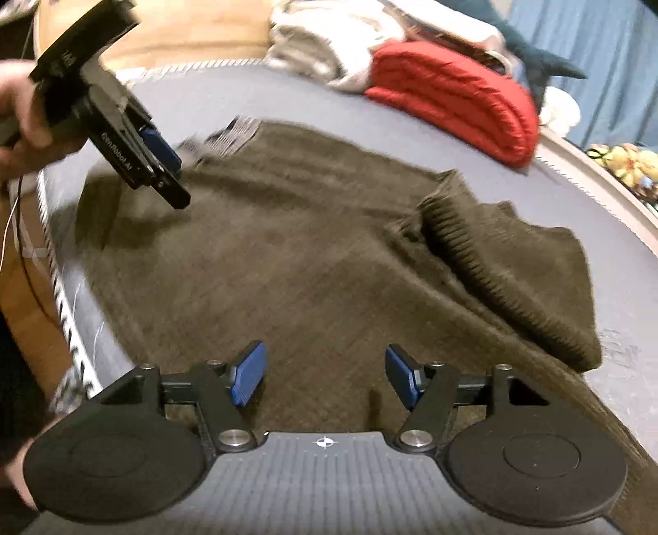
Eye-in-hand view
How far away from the viewer does the red folded blanket at pixel (x=457, y=99) sit? Use centimetres. Digits only.
Answer: 78.2
What distance is the spot at pixel (x=279, y=328) from the camera at? Use centimetres. Digits only.
Answer: 22.7
Is the spot at pixel (x=462, y=322) at less than 30 centimetres from the camera?
Answer: Yes
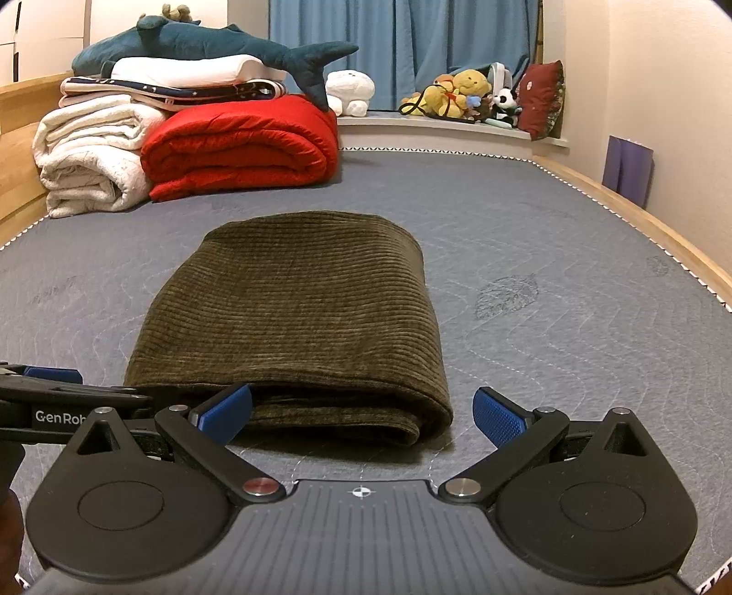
How far away from the viewer does the purple folder at pixel (x=629, y=171) sit? Use centimetres. Digits only.
Answer: 102.9
What distance is the dark red cushion at pixel (x=544, y=98) from the camera at? Use centimetres. Digits only.
Answer: 122.2
Is the spot at pixel (x=585, y=120) at less than 200 centimetres from the camera?
Answer: Yes
